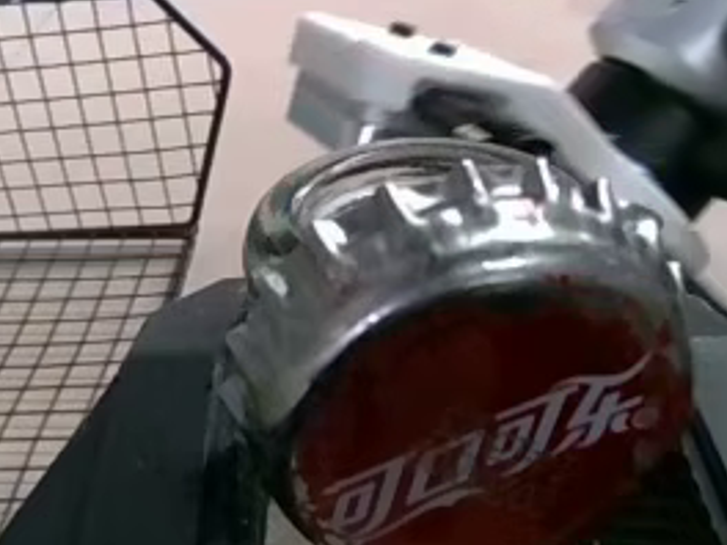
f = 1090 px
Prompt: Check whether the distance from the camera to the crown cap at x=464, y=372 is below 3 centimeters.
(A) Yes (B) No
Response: (B) No

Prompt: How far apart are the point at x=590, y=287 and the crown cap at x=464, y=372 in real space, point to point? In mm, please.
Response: 9 millimeters.

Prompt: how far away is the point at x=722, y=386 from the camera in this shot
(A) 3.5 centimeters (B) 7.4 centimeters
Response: (B) 7.4 centimeters

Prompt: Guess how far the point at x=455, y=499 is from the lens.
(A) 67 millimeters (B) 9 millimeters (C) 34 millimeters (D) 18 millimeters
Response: (A) 67 millimeters

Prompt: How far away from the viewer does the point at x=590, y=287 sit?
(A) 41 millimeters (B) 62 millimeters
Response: (B) 62 millimeters

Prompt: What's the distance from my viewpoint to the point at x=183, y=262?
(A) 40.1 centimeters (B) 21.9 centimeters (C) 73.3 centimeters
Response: (A) 40.1 centimeters

